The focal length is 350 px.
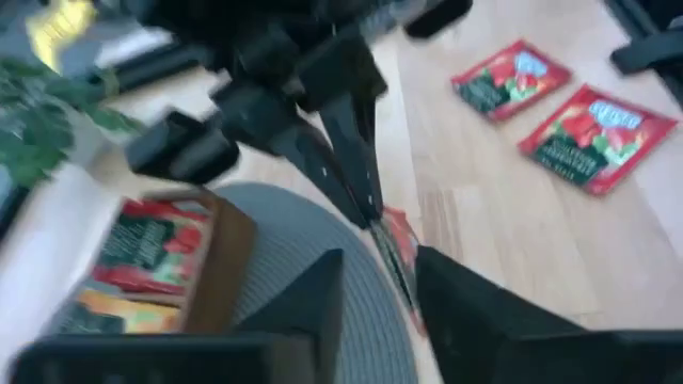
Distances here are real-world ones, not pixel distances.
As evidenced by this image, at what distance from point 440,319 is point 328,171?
0.294 feet

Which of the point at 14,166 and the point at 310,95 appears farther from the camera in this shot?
the point at 14,166

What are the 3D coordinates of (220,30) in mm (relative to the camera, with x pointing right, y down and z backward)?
(-54, -72, -150)

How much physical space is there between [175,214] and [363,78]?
0.626 ft

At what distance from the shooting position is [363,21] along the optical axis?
156mm

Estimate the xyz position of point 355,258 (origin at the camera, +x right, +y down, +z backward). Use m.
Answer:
(0.009, 0.049, -0.269)

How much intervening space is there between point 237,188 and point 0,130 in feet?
0.922

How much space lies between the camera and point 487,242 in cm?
24.1

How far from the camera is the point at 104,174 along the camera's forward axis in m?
0.454

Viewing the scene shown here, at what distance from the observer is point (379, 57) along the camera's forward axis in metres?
0.381

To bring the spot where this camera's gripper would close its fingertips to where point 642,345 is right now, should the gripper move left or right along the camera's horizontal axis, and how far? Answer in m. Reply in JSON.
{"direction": "right", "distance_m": 0.020}

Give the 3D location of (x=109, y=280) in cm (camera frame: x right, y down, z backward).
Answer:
(-17.6, 6.3, -25.6)

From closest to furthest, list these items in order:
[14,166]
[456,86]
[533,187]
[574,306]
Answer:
[574,306]
[533,187]
[456,86]
[14,166]

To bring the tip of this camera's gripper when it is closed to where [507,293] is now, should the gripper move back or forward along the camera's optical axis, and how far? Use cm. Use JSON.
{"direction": "back", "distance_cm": 3.7}

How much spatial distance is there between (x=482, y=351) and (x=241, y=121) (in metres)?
0.139

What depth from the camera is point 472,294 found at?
0.072 metres

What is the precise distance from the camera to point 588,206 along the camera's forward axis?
9.07 inches

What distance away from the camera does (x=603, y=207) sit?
0.743ft

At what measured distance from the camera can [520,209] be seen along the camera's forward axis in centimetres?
24.5

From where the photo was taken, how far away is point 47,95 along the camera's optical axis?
39.9 centimetres

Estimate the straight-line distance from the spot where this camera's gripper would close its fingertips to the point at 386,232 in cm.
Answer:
4.8

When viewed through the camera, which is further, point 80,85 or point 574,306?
point 80,85

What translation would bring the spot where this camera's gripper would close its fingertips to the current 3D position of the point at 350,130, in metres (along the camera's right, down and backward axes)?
(-0.007, -0.048, -0.045)

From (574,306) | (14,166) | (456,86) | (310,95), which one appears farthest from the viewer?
(14,166)

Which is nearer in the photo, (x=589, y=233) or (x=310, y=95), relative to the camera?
(x=310, y=95)

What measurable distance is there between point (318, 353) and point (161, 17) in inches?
5.30

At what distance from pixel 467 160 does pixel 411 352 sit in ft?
0.501
